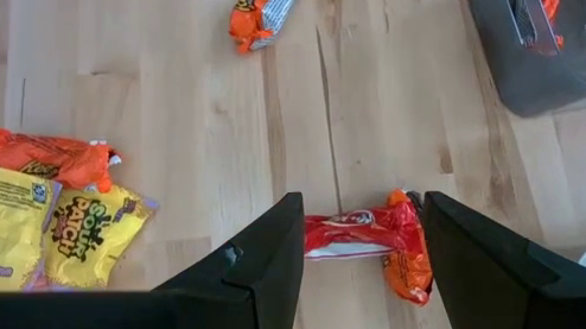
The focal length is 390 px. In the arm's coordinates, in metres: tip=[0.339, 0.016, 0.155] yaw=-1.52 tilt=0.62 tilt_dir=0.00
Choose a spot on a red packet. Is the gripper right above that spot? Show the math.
Red packet: at (357, 234)
Going straight down, the gripper lands at: (345, 232)
Offset right in the image ≈ 0.008 m
Offset up in the image ≈ -0.001 m
Image right, in the arm's axes = (cos(yaw), sin(yaw)) = (cos(-1.52), sin(-1.52)) = (0.051, -0.999)
Image up, in the arm's axes = (-sin(yaw), cos(yaw)) = (0.999, 0.051)
Move = offset right × image right + offset up × image up = 0.008 × (0.051, -0.999) + (-0.001) × (0.999, 0.051) = (-0.001, -0.008) m
Goal = tip + move = (0.339, 0.016) + (-0.001, -0.008) = (0.338, 0.008) m
Distance to move = √((-0.001)² + (-0.008)²) = 0.008 m
Lined up (within 0.02 m)? 0.008 < 0.02, so yes
